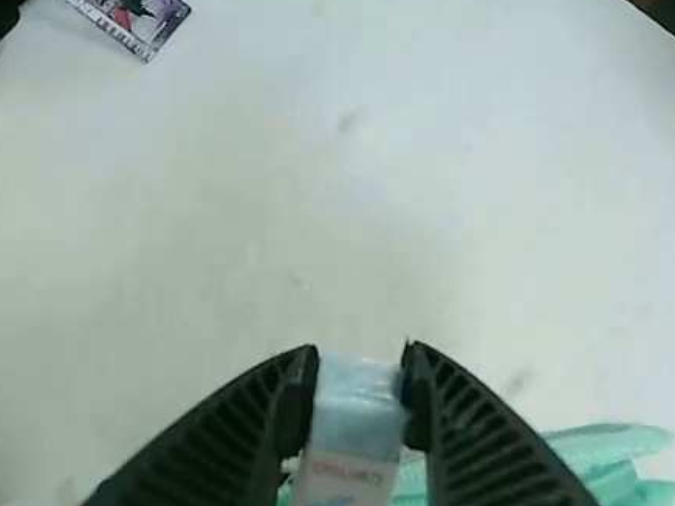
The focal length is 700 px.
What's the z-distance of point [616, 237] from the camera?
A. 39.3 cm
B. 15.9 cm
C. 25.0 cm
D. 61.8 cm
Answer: A
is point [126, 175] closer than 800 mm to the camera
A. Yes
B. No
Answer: A
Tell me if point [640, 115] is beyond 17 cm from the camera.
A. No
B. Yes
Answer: B
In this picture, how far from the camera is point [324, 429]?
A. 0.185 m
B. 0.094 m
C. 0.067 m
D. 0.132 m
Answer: D
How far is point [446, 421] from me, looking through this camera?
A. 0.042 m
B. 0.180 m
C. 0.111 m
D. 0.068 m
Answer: C
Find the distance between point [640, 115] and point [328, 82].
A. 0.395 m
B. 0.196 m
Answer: B
